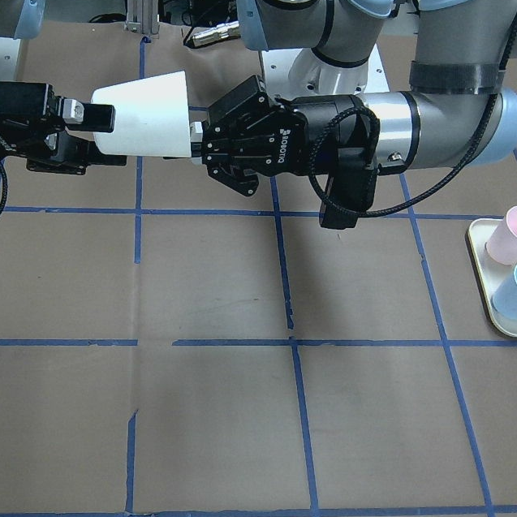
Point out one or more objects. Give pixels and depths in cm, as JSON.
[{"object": "cream plastic tray", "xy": [488, 272], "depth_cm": 93.9}]
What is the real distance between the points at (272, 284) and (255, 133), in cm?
42.6
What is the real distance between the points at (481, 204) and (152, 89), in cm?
76.3
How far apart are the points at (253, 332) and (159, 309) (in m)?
0.149
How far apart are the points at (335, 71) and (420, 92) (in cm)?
55.2
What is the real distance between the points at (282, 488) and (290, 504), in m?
0.022
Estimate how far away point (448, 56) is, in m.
0.499
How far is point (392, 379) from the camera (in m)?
0.840
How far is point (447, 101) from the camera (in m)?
0.512
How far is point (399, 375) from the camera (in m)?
0.845
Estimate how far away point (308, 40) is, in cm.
96.7
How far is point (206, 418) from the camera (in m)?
0.801
